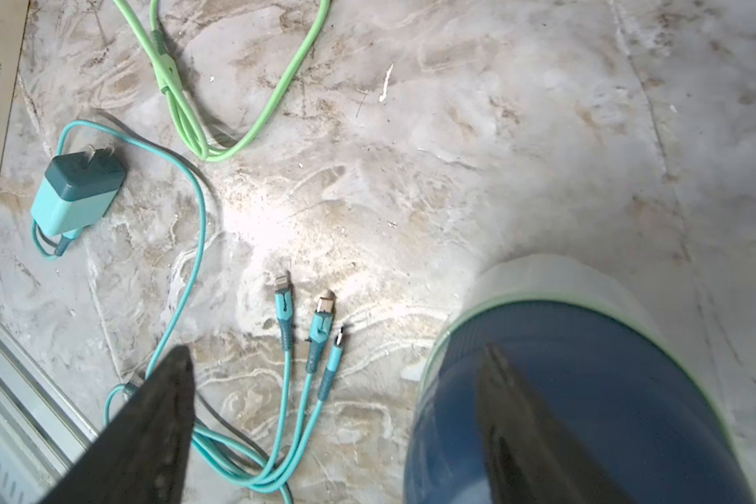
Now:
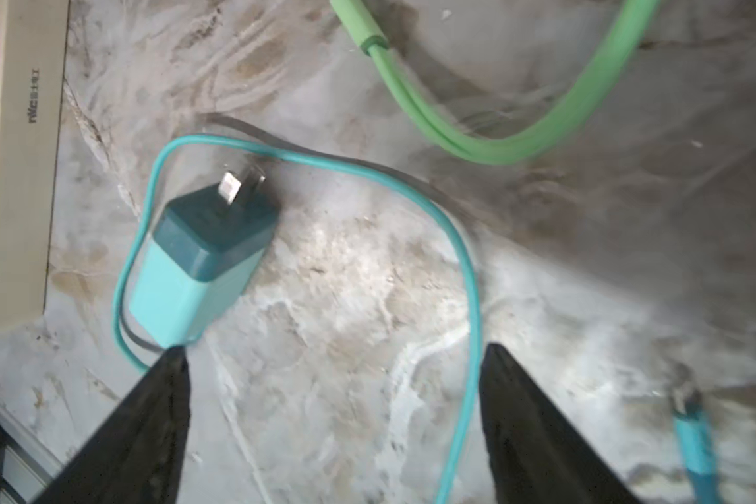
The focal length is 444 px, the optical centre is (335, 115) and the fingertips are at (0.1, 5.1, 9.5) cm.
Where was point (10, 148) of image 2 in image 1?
out of view
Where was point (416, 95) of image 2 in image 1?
[191, 118]
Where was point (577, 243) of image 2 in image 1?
[253, 207]
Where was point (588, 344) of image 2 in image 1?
[254, 257]
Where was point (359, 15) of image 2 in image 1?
[166, 71]
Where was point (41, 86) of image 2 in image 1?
[2, 73]
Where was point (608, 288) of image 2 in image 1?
[264, 231]
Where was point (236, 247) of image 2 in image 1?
[91, 185]
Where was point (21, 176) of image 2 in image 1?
out of view
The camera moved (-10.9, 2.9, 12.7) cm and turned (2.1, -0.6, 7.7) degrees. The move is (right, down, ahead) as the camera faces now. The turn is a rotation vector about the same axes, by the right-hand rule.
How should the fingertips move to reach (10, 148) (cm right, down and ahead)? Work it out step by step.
In image 1: out of view, so can't triangulate
Depth ≈ 20.6 cm
Right of the camera ≈ -15.2 cm
Down from the camera ≈ 1.4 cm
From the fingertips = (right, down, depth) - fingertips = (-15.2, 1.4, 20.6) - (0.1, 5.1, 9.5) = (-15.3, -3.7, 11.1) cm
Would the fingertips close on that exact spot? no
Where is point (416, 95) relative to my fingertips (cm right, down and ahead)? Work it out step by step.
In image 1: (191, 118)
Lens distortion: small
Corrected for the turn = (191, 118) rotated by (-2.1, 0.6, -7.7) degrees = (199, 153)
Parallax in x = 199 - 416 = -217 px
Pixels from centre = 199 - 335 = -136 px
Depth = (focal length · move right - pixels from centre · move ahead) / parallax = (444 · (-10.9) - (-136) · 12.7) / (-217) = (-4839.6 - (-1727.2)) / (-217) = -3112.4 / (-217) = 14.3 cm
Right of the camera = (x - centre x) · depth / focal length = (416 - 335) · 14.3 / 444 = 2.6 cm
Down from the camera = (y - centre y) · depth / focal length = (95 - 115) · 14.3 / 444 = -0.6 cm
From the fingertips = (right, down, depth) - fingertips = (2.6, -0.6, 14.3) - (0.1, 5.1, 9.5) = (2.5, -5.7, 4.8) cm
Would the fingertips close on that exact spot? no
